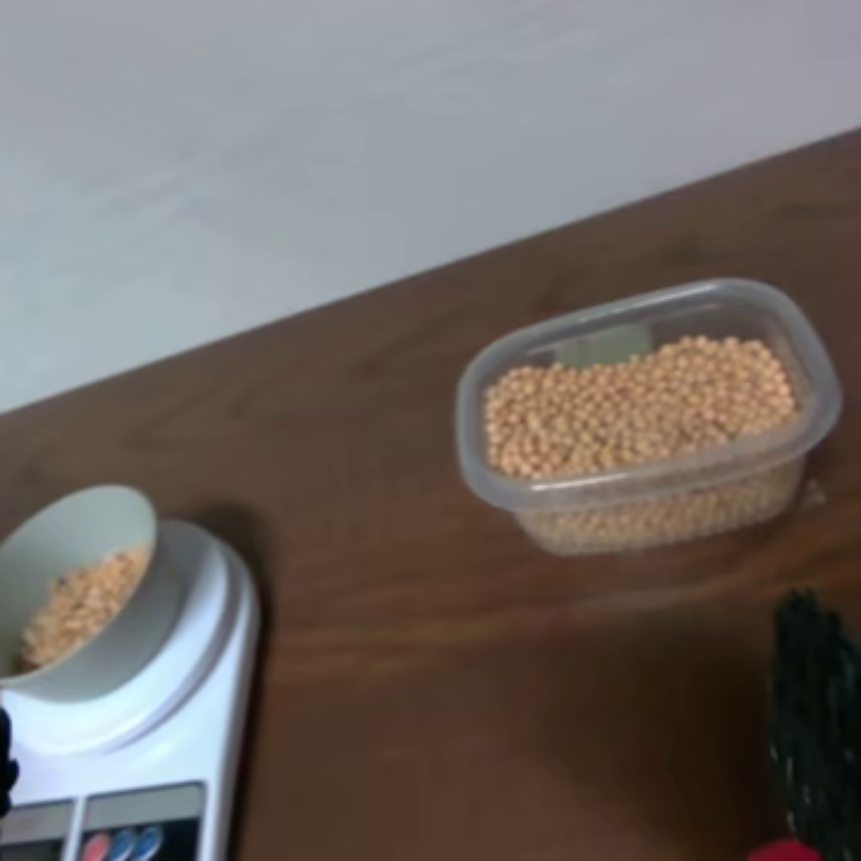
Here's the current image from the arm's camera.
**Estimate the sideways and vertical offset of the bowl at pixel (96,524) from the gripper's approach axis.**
15.3 centimeters left / 16.5 centimeters down

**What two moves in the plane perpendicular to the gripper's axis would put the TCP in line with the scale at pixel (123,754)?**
11.7 centimeters left / 23.2 centimeters down

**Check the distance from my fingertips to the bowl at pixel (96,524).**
~38.3 centimeters

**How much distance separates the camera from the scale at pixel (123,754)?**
~37.9 centimeters

